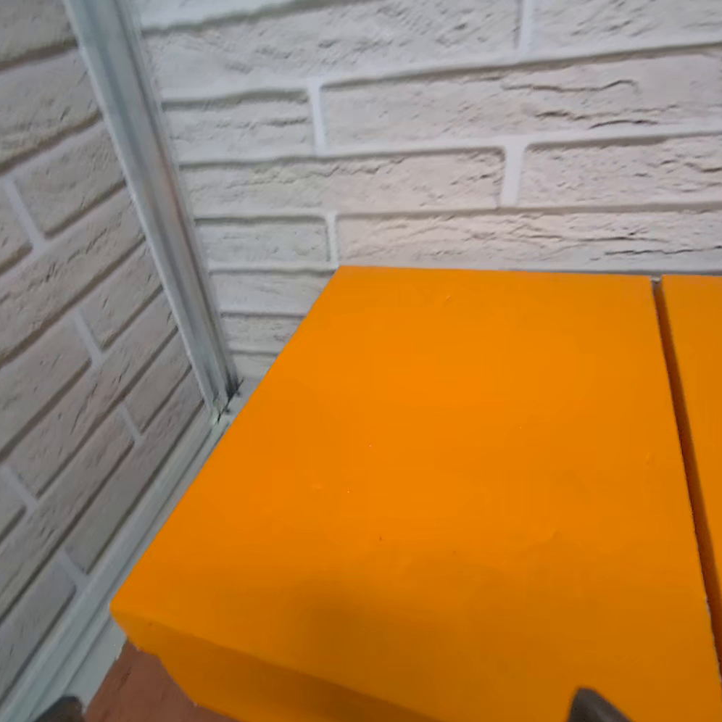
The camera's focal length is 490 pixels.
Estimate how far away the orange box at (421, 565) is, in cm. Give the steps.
Actual span ≈ 26.9 cm
Edge pixels: (116, 618), (692, 519)
Span in pixels = √((692 − 116)² + (618 − 519)²) = 584 px
Depth = focal length × actual span ÷ span in pixels = 490 × 26.9 ÷ 584 = 22.6 cm
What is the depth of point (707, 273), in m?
0.377
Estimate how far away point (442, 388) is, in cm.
29.8
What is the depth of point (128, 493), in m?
0.458
